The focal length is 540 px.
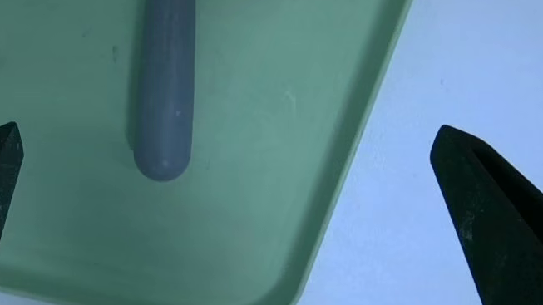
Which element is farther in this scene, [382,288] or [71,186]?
[382,288]

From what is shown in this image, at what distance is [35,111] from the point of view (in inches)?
8.49

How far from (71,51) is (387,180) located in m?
0.151

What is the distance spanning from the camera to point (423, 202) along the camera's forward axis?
0.865ft

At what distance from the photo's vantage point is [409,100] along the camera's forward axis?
0.249 meters

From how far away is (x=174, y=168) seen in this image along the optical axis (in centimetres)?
21.5

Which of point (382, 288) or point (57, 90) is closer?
point (57, 90)

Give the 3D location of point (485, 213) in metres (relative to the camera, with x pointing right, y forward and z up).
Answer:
(0.038, 0.106, -0.011)

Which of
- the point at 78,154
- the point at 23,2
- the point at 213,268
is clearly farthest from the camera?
the point at 213,268

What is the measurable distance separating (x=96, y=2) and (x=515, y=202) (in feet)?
0.559

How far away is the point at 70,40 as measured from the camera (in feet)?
0.694

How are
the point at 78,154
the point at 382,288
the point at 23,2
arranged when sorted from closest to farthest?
the point at 23,2 → the point at 78,154 → the point at 382,288

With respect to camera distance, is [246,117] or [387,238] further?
[387,238]

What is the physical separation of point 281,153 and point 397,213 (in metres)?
0.063

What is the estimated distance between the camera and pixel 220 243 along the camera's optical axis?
0.248 metres

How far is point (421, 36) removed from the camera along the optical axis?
0.795 feet

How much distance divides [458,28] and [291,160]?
0.089m

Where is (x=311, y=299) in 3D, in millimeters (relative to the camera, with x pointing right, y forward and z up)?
(18, 266, -71)

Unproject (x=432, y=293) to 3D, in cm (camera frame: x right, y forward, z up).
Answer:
(7.7, 27.8, -6.9)

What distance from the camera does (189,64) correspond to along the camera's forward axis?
0.209 metres

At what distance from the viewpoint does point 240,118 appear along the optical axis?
235 millimetres

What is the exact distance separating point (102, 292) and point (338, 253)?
0.368 feet

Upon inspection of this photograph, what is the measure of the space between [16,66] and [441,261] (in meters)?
0.215
